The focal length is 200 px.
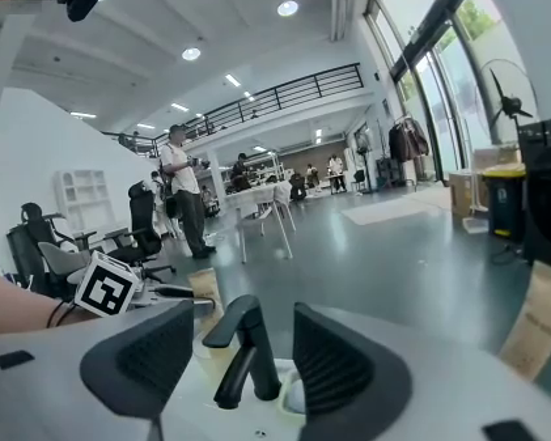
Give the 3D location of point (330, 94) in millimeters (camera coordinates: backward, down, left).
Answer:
(-4978, -3482, -1646)

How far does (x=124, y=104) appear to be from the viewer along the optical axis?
5884 millimetres

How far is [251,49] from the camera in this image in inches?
194.45

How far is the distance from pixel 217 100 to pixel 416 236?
7.977 m

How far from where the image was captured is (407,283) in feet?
3.788

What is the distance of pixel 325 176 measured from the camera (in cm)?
715.9

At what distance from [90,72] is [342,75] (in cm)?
784.7

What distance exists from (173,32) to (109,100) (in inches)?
151.57

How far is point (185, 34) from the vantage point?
4.050 metres

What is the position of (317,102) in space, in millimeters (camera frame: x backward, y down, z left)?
(-5091, -3288, -1270)

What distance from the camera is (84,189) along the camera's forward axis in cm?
259.6

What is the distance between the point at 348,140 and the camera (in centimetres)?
655.6

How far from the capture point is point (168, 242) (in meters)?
4.084

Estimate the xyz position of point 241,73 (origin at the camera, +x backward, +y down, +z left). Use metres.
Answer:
(-5.817, -5.121, 1.026)

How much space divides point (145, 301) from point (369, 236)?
2199 millimetres

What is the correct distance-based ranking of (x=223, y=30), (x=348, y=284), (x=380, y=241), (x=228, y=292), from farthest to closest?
(x=223, y=30) → (x=380, y=241) → (x=228, y=292) → (x=348, y=284)

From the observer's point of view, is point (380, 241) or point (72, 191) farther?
point (72, 191)

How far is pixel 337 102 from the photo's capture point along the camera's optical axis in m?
5.034

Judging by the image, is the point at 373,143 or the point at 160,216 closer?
the point at 160,216

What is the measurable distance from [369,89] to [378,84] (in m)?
0.641

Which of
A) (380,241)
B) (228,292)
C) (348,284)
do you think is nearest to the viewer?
(348,284)

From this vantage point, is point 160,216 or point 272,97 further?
point 272,97

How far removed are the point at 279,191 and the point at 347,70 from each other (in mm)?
5616
